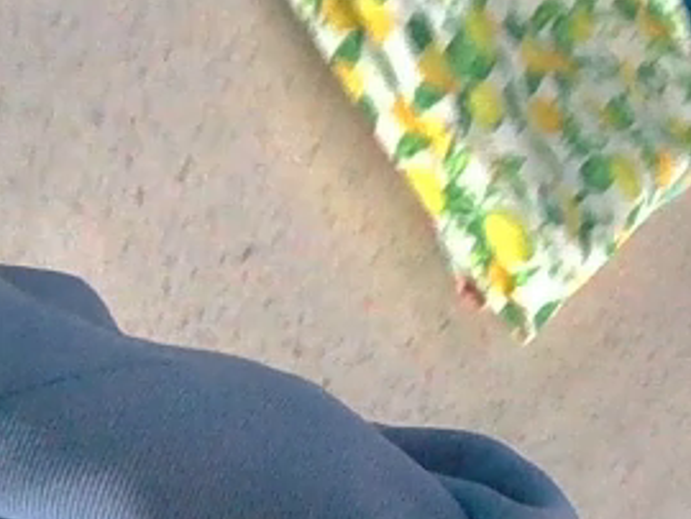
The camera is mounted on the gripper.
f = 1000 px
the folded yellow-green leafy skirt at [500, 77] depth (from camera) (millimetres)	426
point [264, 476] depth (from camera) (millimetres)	93
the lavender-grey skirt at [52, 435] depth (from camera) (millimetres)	96
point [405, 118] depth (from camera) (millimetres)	419
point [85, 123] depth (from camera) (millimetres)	377
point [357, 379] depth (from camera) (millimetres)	416
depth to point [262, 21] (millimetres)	438
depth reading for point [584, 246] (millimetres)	435
